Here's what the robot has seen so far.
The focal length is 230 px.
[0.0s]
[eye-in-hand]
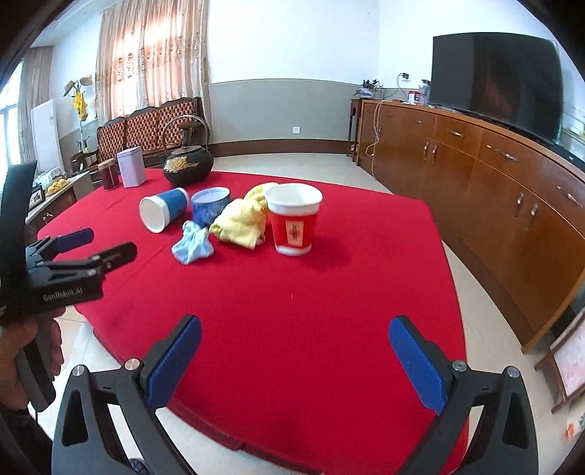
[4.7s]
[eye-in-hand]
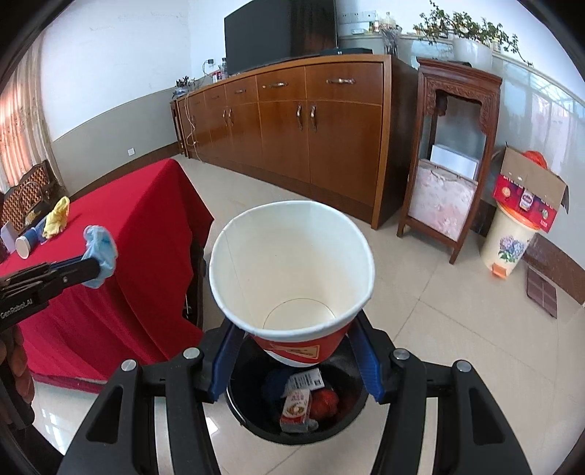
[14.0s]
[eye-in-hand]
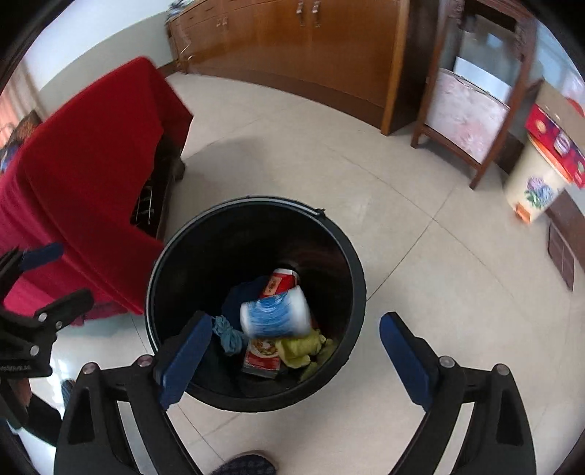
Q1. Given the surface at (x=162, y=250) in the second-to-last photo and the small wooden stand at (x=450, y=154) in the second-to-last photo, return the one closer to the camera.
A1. the surface at (x=162, y=250) in the second-to-last photo

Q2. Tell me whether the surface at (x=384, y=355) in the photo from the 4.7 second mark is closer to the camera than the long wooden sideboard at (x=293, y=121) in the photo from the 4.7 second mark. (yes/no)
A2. yes

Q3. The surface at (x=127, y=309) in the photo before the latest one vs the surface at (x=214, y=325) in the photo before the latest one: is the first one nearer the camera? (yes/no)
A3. yes

